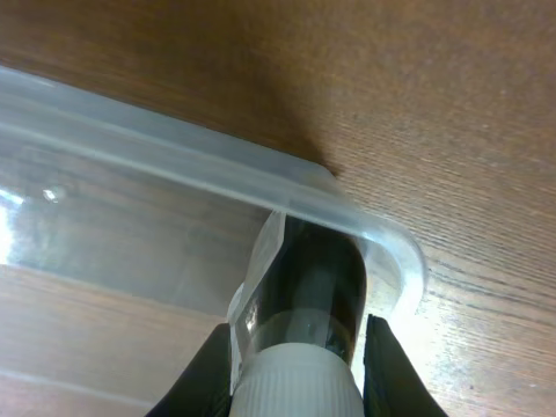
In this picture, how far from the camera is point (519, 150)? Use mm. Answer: roughly 201 mm
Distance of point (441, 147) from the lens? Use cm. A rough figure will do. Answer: roughly 20 cm
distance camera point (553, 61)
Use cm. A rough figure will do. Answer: roughly 19 cm
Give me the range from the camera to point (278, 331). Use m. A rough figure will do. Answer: roughly 0.09 m
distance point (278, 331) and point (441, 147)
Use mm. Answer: roughly 154 mm
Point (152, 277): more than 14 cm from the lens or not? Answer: yes
